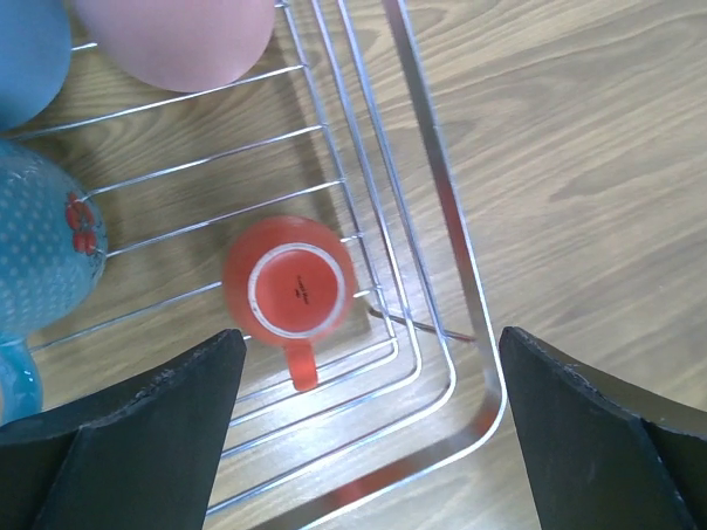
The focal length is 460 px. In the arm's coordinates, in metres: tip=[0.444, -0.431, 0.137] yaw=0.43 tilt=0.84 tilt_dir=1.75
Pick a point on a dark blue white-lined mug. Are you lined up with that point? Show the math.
Dark blue white-lined mug: pixel (33, 26)
Where the gripper would land if it went straight down: (346, 320)
Error right in the picture ≈ -0.116 m
Error up in the picture ≈ 0.117 m
Picture right, in the arm's axes = (cos(yaw), sin(yaw)) = (cos(0.43), sin(0.43)) = (0.909, 0.417)
Picture up, in the arm's axes = (-sin(yaw), cos(yaw)) = (-0.417, 0.909)
Move = error right × picture right + error up × picture up = -0.116 × (0.909, 0.417) + 0.117 × (-0.417, 0.909) = (-0.154, 0.058) m
Goal = tip + move = (0.444, -0.431) + (-0.154, 0.058) = (0.290, -0.373) m
Length of the move = √((-0.154)² + 0.058²) = 0.165 m
Lined up (within 0.02 m)? 0.165 ≥ 0.02, so no
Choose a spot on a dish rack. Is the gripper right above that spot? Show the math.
Dish rack: pixel (310, 455)
Where the gripper would land if it went straight down: (346, 320)
Error right in the picture ≈ -0.007 m
Error up in the picture ≈ -0.096 m
Picture right, in the arm's axes = (cos(yaw), sin(yaw)) = (cos(0.43), sin(0.43)) = (0.909, 0.417)
Picture up, in the arm's axes = (-sin(yaw), cos(yaw)) = (-0.417, 0.909)
Move = error right × picture right + error up × picture up = -0.007 × (0.909, 0.417) + (-0.096) × (-0.417, 0.909) = (0.034, -0.090) m
Goal = tip + move = (0.444, -0.431) + (0.034, -0.090) = (0.478, -0.521) m
Length of the move = √(0.034² + (-0.090)²) = 0.096 m
Lined up (within 0.02 m)? 0.096 ≥ 0.02, so no
